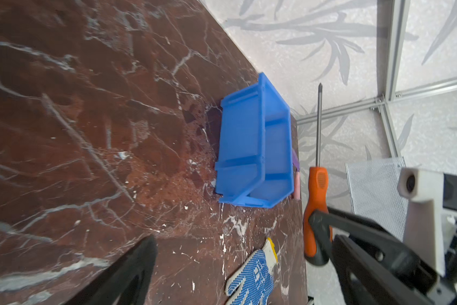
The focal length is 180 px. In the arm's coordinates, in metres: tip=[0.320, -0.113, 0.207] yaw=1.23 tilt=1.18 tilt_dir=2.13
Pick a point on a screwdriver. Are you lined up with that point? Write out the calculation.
Screwdriver: at (316, 255)
Where the gripper would land, going straight down: (89, 229)
Gap right in the image: about 0.141 m
Gap up in the image: about -0.025 m
Image right, in the arm's axes = (cos(yaw), sin(yaw)) = (cos(1.23), sin(1.23)) = (0.334, 0.942)
Image up, in the arm's axes = (-sin(yaw), cos(yaw)) = (-0.942, 0.334)
Move = gap right * image right + gap up * image up = 0.141 * (0.334, 0.942) + (-0.025) * (-0.942, 0.334) = (0.071, 0.124) m
Target = tip + move = (0.320, -0.113) + (0.071, 0.124) = (0.391, 0.011) m
Distance to move = sqrt(0.071^2 + 0.124^2) = 0.143 m
Lined up (within 0.02 m)? 0.143 >= 0.02, so no
